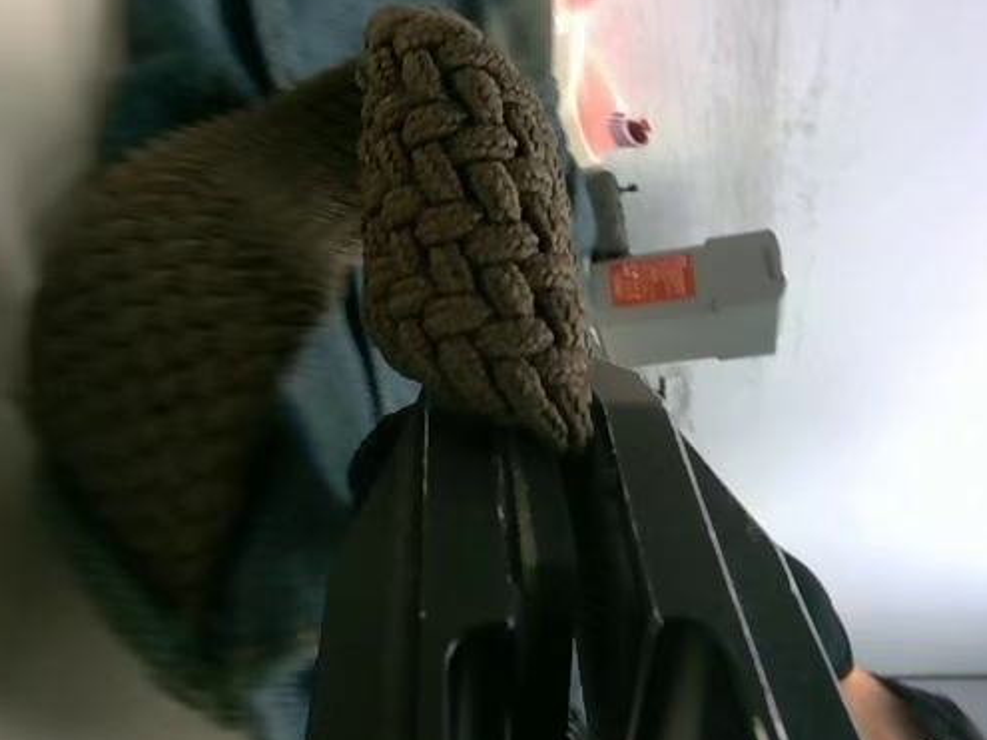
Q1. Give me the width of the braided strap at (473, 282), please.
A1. I'd say 20 mm.

